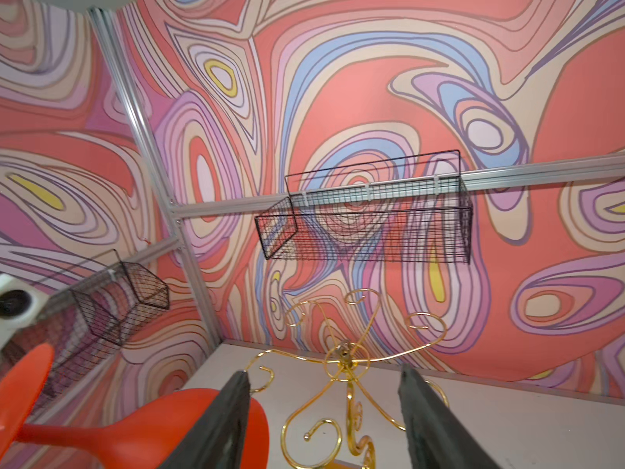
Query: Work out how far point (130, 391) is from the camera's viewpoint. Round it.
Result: About 72 centimetres.
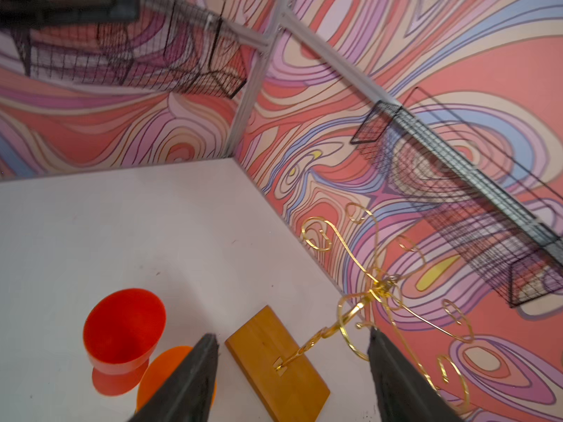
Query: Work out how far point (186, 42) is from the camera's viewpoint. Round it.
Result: About 58 centimetres.
